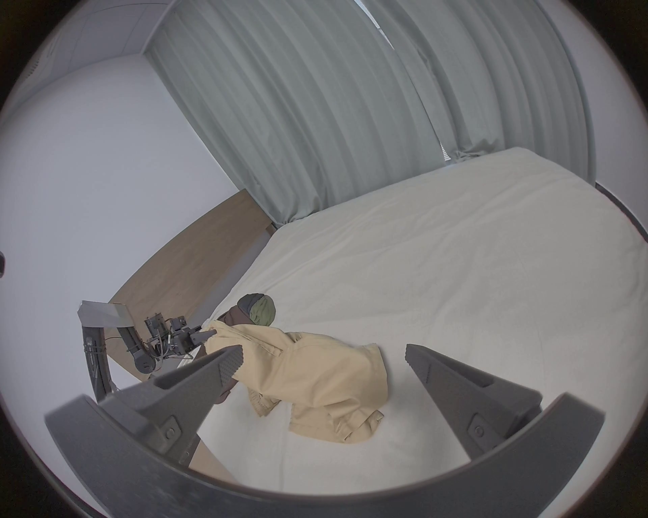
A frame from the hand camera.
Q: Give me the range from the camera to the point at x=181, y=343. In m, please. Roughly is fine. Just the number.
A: 0.33
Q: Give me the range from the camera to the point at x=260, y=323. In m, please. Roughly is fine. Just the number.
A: 0.60
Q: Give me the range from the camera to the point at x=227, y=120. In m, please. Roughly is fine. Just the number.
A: 1.01
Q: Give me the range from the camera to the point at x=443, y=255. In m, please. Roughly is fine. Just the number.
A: 0.42
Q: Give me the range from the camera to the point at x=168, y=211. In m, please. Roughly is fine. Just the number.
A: 0.91
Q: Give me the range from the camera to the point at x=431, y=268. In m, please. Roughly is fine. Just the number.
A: 0.42
